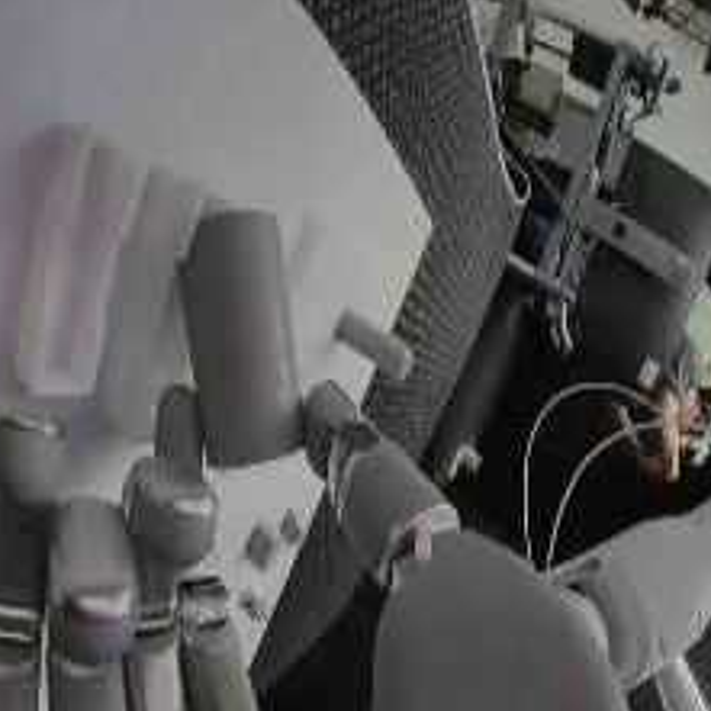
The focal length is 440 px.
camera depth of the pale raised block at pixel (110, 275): 10.4 centimeters
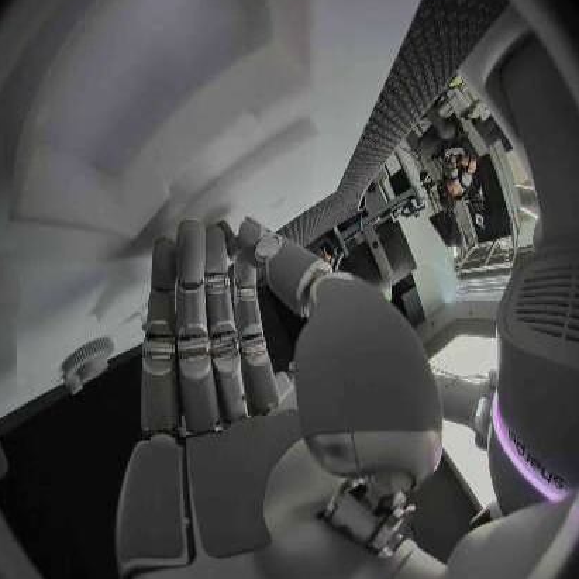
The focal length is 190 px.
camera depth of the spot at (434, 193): 204.8 centimeters
